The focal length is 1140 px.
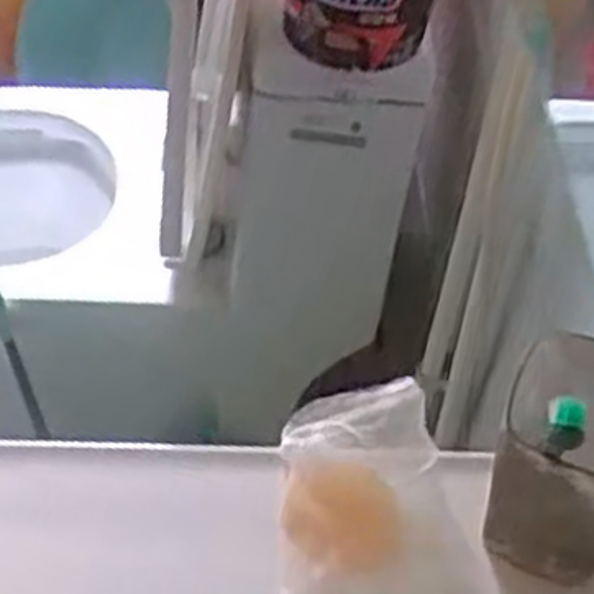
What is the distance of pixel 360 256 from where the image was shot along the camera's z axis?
1.15m

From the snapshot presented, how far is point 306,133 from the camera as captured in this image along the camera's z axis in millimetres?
1039

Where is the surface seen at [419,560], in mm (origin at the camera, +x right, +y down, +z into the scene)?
(57, 123, 535)

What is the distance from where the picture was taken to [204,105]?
4.621 ft

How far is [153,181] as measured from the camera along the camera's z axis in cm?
132.6

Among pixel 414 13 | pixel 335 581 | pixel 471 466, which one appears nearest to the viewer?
pixel 335 581

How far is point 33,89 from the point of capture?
1.37 meters

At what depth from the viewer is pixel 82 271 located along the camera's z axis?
120.1 centimetres

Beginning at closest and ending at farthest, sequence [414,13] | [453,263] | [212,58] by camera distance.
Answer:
[414,13]
[453,263]
[212,58]

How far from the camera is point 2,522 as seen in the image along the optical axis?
55.1cm

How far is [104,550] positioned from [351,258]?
2.109 feet

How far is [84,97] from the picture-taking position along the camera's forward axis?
136.6 cm

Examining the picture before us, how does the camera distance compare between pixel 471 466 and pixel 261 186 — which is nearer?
pixel 471 466

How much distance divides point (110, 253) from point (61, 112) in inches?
10.39

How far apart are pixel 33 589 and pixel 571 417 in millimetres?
272

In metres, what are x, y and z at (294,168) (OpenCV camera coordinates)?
(-0.003, -0.123, 1.085)

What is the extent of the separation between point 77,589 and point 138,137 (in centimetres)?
88.1

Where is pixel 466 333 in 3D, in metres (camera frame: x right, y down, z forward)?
(0.166, 0.036, 1.131)

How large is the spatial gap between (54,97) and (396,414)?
0.91m

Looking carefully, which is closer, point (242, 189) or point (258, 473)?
point (258, 473)

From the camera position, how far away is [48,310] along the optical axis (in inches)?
47.51

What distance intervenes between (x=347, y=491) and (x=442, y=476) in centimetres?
6.3

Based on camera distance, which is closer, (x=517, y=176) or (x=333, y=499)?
(x=333, y=499)
